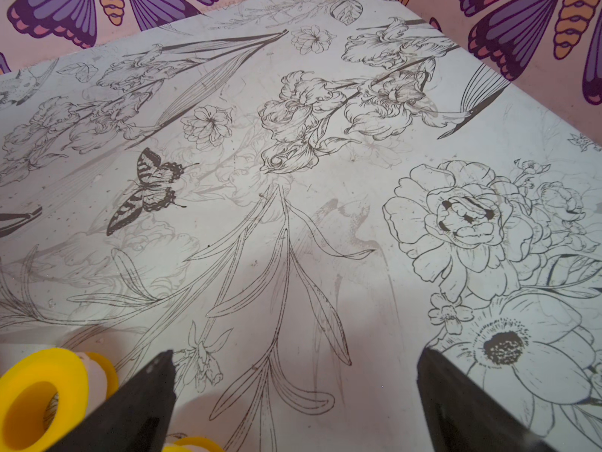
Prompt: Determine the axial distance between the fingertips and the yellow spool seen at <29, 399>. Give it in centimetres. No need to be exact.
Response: 2 centimetres more.

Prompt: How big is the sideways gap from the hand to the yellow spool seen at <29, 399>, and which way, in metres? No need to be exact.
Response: My estimate is 0.15 metres left.

